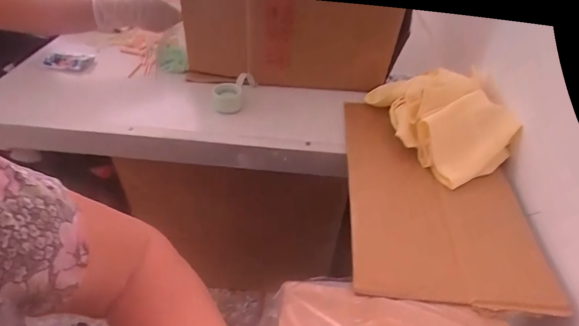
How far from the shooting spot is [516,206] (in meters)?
0.48

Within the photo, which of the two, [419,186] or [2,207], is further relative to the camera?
[419,186]

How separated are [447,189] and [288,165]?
237 mm

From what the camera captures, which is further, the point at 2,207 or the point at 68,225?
the point at 68,225

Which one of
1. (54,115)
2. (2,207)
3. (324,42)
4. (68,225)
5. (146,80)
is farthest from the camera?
(54,115)

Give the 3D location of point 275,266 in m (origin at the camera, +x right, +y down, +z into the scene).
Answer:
(-0.031, 0.220, 0.754)

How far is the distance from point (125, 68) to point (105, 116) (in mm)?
157

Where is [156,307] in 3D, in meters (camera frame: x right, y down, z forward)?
(-0.093, 0.101, 0.248)

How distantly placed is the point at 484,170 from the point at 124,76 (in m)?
0.66

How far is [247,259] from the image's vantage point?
0.74 metres

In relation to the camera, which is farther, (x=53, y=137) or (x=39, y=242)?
(x=53, y=137)

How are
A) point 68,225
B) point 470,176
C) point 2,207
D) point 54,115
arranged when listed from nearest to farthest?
1. point 2,207
2. point 68,225
3. point 470,176
4. point 54,115

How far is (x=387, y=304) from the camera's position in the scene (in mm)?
380

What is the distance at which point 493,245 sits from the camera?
46.5 centimetres

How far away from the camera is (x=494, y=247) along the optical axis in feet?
1.52

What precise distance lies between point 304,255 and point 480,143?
0.40 metres

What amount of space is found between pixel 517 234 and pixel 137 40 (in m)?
0.75

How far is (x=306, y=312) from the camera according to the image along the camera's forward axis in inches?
13.85

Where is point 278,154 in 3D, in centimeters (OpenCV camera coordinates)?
(-1.7, -1.4, 55.2)

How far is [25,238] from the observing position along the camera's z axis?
20.3 centimetres

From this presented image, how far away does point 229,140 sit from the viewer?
571mm

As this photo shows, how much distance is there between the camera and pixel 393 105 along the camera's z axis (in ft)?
1.87

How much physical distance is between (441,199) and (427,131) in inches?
3.84
